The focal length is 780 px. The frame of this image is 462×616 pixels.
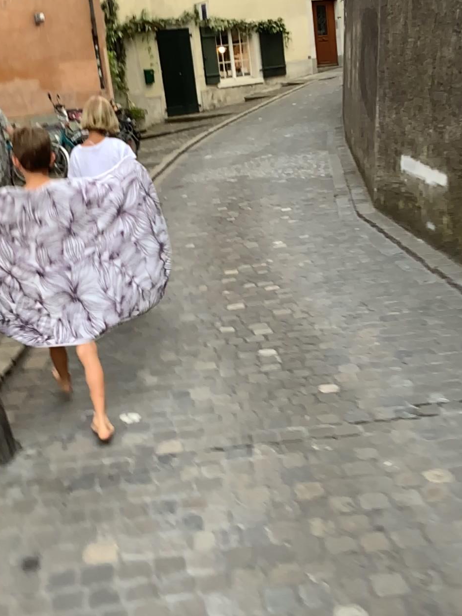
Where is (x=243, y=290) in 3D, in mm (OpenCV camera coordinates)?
(79, -109, 4873)

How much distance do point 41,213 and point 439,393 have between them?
5.80 feet

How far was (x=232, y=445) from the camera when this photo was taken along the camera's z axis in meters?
3.00

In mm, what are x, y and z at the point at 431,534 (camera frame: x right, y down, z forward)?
(593, 668, 2369)

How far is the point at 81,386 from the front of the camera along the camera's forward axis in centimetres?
361

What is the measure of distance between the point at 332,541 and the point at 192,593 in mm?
455

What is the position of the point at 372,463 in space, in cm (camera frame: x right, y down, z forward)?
(50, 54, 278)

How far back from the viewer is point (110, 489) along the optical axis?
108 inches

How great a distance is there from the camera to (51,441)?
124 inches

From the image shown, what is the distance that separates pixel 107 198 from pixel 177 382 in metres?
0.97

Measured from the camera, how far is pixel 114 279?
316cm

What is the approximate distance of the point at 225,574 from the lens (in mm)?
2260

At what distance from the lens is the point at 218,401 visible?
3.41m

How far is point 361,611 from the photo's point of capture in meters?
2.08

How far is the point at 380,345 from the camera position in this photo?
383 centimetres
